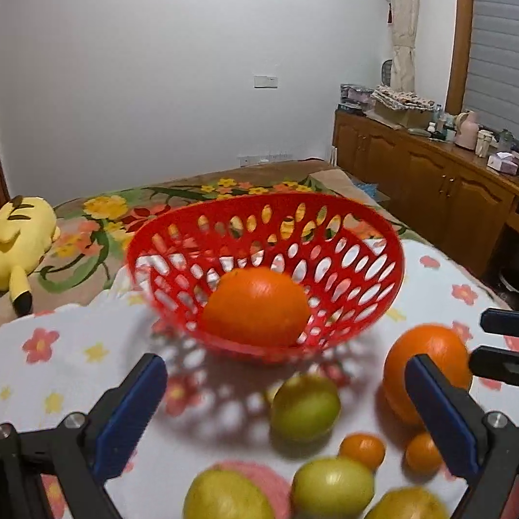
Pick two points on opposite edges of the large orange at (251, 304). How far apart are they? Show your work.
Real span ≈ 8.3 cm
Edge pixels: (213, 291), (305, 324)
Span in pixels = √((305 - 213)² + (324 - 291)²) = 98 px
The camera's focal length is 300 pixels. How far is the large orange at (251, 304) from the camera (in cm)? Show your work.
Depth = focal length · real span / span in pixels = 300 · 8.3 / 98 = 25.4 cm
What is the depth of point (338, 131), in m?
2.148
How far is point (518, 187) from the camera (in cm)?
102.1
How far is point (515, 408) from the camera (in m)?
0.229
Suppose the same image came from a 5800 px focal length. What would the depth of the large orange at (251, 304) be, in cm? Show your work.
Depth = focal length · real span / span in pixels = 5800 · 8.3 / 98 = 491.2 cm
